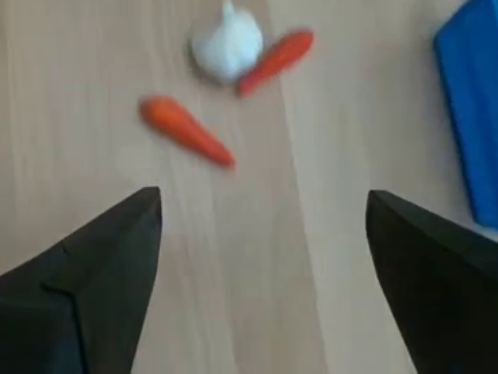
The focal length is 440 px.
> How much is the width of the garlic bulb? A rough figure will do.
Approximately 4 centimeters.
